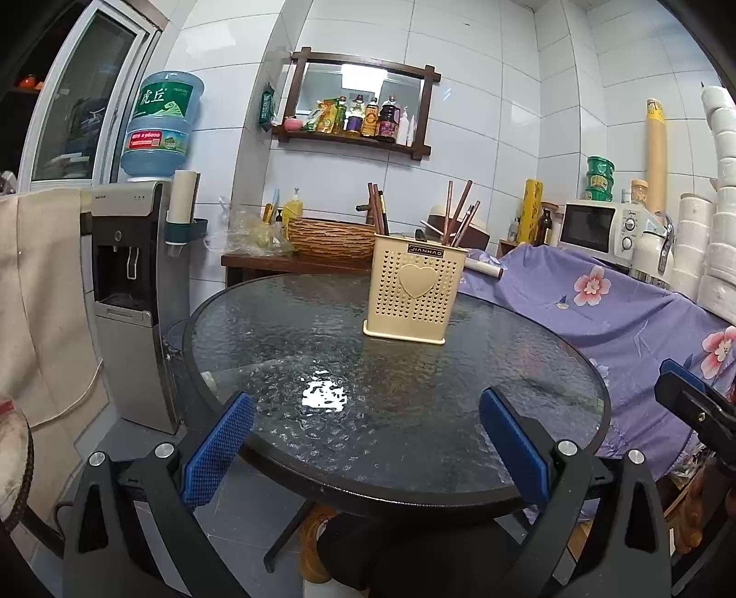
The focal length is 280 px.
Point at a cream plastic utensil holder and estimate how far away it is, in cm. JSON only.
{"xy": [415, 277], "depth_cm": 40.9}
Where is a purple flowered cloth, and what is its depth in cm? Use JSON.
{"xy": [589, 310], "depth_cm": 72.8}
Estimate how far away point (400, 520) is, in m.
0.163
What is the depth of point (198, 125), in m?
0.770
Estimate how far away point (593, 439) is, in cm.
22.9
